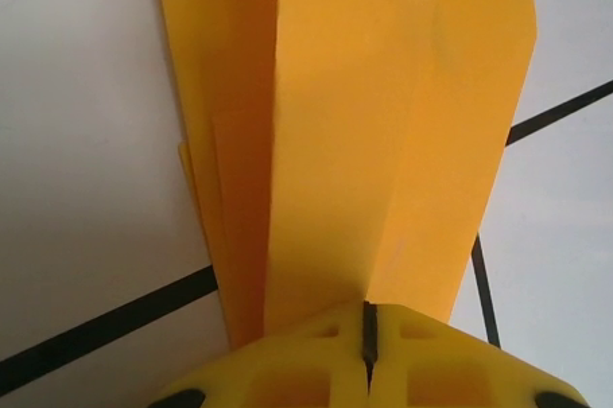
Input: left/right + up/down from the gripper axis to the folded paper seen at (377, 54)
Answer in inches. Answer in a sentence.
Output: To center the folded paper seen at (377, 54) on the tool axis, the gripper moves 0.1 inches right and 1.8 inches up.
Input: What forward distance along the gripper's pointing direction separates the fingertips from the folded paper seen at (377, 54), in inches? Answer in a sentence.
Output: Projected onto the approach axis, the distance from the fingertips to the folded paper seen at (377, 54) comes to 0.7 inches.
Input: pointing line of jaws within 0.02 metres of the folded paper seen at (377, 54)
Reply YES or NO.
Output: NO
